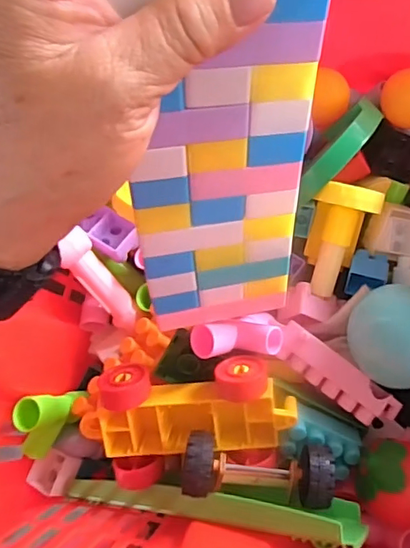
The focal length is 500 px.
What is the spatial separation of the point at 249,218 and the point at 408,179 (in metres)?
0.165

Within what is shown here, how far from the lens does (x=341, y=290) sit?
32.1cm

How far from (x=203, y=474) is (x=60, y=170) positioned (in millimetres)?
176

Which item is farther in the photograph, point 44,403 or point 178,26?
point 44,403

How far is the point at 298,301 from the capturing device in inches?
12.12

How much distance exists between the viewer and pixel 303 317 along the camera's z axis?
0.308 m

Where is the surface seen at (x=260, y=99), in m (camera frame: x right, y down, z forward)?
(0.020, -0.064, 0.176)

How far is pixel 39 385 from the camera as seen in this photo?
32.5 cm

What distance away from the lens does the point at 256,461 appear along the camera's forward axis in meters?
0.284

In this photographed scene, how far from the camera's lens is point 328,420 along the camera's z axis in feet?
0.966

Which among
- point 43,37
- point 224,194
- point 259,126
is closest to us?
point 43,37

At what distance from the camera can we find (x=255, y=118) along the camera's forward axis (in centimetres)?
18.2

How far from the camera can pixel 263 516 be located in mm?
272

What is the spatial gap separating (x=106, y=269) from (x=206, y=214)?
0.126 metres

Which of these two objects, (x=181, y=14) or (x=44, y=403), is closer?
(x=181, y=14)

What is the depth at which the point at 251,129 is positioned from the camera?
18.6cm

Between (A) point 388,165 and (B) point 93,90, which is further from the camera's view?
(A) point 388,165

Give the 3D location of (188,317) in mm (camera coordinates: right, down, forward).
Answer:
(-8, 23, 274)

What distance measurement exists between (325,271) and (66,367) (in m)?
0.178

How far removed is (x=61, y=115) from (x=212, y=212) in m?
0.095

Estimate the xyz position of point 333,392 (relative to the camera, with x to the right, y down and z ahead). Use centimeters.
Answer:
(7.6, 6.8, 29.3)

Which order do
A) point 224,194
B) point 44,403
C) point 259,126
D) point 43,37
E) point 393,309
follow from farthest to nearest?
1. point 44,403
2. point 393,309
3. point 224,194
4. point 259,126
5. point 43,37

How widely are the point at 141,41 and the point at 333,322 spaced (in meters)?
0.223
